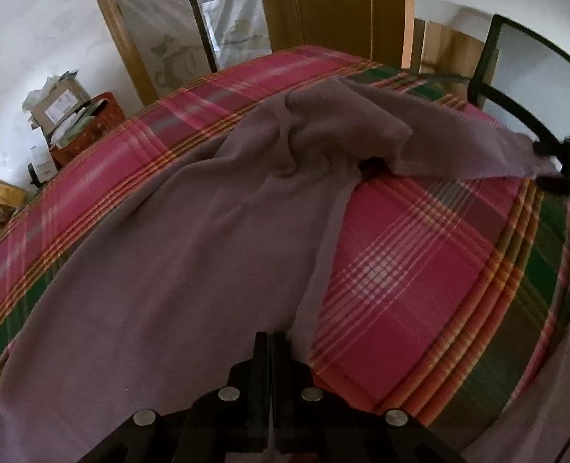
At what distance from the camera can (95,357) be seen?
0.129 meters

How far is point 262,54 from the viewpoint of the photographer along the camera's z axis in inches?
58.12

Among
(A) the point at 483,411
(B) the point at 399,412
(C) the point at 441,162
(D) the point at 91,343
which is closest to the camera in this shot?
(B) the point at 399,412

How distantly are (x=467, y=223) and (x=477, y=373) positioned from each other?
103 millimetres

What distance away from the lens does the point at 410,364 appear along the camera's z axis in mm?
117

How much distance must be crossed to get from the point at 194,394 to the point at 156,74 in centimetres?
156.8

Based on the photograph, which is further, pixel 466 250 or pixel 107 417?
pixel 466 250

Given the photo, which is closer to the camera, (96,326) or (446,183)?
(96,326)

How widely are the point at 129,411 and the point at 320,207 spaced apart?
17.3 centimetres

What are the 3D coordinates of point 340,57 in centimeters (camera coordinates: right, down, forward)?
(9.2, -28.5, 36.7)

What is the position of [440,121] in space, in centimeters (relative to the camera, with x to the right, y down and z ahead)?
(11.8, -8.7, 17.1)

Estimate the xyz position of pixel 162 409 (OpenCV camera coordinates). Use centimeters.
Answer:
(-6.5, 9.3, 11.0)

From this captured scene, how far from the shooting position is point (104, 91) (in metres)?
0.851

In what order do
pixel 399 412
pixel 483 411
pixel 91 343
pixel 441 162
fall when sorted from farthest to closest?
pixel 441 162 > pixel 91 343 > pixel 483 411 > pixel 399 412

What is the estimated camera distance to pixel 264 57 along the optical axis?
39.6 centimetres

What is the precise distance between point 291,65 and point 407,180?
10.95 inches

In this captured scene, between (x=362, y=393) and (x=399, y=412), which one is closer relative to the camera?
(x=399, y=412)

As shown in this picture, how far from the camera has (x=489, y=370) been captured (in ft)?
0.350

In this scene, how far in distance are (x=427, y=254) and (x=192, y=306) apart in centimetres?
14.6

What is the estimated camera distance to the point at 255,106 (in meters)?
0.278

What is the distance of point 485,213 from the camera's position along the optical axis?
0.168 m

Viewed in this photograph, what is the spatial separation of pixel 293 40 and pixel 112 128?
1000mm

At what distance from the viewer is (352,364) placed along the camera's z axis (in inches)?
4.79
